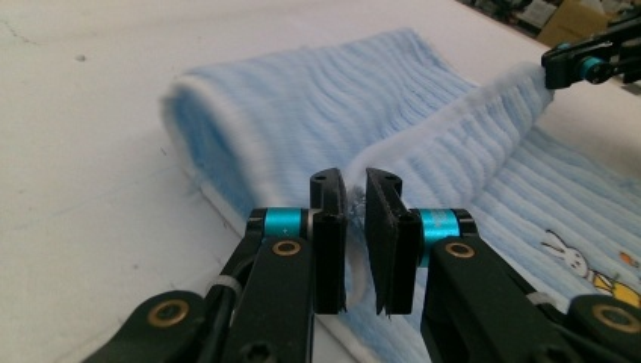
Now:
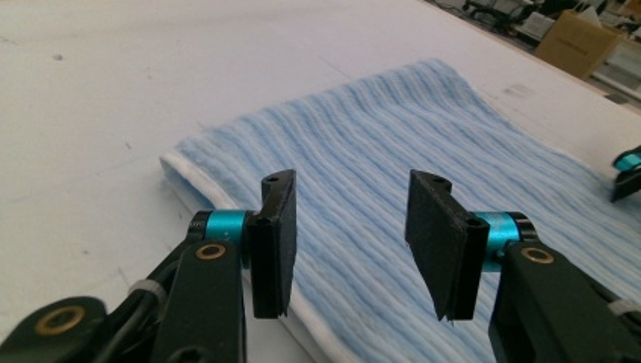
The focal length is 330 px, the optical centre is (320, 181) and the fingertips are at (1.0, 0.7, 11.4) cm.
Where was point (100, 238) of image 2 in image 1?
[148, 251]
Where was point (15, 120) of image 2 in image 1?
[49, 127]
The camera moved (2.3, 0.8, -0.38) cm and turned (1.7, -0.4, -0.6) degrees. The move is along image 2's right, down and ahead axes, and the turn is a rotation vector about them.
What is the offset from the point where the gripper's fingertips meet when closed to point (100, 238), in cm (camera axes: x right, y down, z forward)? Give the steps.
In image 1: (148, 251)
Lens distortion: small
Without the rotation = (148, 251) rotated by (-1.7, 0.4, 0.6) degrees = (149, 259)
Disparity in x = 149 − 100 = 49 px
Pixels from centre = 149 − 320 = -171 px
Depth = (focal length × move right − pixels from centre × move ahead) / disparity = (330 × 2.3 − (-171) × (-0.38)) / 49 = (759 − 64.98) / 49 = 694.02 / 49 = 14.2 cm
Right of the camera = (x − centre x) × depth / focal length = (100 − 320) × 14.2 / 330 = -9.5 cm
Down from the camera = (y − centre y) × depth / focal length = (238 − 181) × 14.2 / 330 = 2.5 cm
Offset = (right, down, depth) − fingertips = (-9.5, 2.5, 14.2) − (1.0, 0.7, 11.4) = (-10.5, 1.8, 2.8) cm
Between the fingers? no
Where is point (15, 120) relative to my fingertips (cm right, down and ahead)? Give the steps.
In image 1: (49, 127)
Lens distortion: small
Without the rotation = (49, 127) rotated by (-1.7, 0.4, 0.6) degrees = (55, 134)
Disparity in x = 55 − 15 = 40 px
Pixels from centre = 55 − 320 = -265 px
Depth = (focal length × move right − pixels from centre × move ahead) / disparity = (330 × 2.3 − (-265) × (-0.38)) / 40 = (759 − 100.7) / 40 = 658.3 / 40 = 16.5 cm
Right of the camera ≈ -15.4 cm
Down from the camera ≈ -3.1 cm
Offset = (right, down, depth) − fingertips = (-15.4, -3.1, 16.5) − (1.0, 0.7, 11.4) = (-16.4, -3.8, 5.1) cm
Between the fingers? no
